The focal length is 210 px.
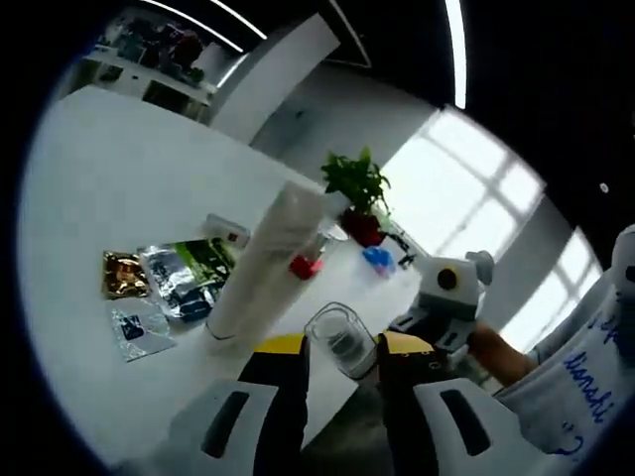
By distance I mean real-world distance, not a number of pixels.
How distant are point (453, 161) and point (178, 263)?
2.487m

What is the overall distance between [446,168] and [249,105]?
245.5 centimetres

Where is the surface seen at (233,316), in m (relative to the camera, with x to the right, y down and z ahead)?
(-0.085, 0.059, 0.148)

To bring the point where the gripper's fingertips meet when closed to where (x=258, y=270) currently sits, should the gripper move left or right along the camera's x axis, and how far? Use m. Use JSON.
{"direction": "left", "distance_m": 0.050}

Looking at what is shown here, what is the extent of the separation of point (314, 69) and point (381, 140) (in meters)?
1.928

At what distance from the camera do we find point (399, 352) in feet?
0.273

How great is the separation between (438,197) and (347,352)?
7.490 ft

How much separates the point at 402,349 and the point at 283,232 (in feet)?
0.302

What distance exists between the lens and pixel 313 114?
2.578m

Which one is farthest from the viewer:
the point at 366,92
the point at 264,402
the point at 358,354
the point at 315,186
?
the point at 366,92

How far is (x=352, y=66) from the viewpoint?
7.822 feet

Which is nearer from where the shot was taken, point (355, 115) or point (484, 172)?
point (484, 172)

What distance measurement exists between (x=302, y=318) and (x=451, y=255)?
2.085 metres

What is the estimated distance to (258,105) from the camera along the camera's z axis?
209.2 centimetres

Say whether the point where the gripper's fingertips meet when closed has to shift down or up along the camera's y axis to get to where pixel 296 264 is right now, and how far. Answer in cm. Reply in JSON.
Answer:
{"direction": "up", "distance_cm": 3.3}

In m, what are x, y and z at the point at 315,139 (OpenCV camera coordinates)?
(-0.315, -1.417, 2.580)

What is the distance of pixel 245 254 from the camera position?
0.407 ft

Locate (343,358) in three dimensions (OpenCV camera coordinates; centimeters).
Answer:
(0.3, 6.7, 11.0)

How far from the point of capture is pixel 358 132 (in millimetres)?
2373

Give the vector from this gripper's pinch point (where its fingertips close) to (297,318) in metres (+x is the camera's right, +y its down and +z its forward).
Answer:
(-0.061, 0.065, 0.182)

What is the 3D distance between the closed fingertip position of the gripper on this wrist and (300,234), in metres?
0.064

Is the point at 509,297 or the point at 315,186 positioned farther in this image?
the point at 509,297

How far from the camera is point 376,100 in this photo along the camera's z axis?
2.281 m

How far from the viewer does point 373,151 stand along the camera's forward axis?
91.38 inches

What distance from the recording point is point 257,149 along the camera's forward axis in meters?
2.897

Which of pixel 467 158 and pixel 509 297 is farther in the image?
pixel 467 158

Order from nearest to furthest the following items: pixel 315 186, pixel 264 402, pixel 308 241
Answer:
pixel 264 402
pixel 308 241
pixel 315 186
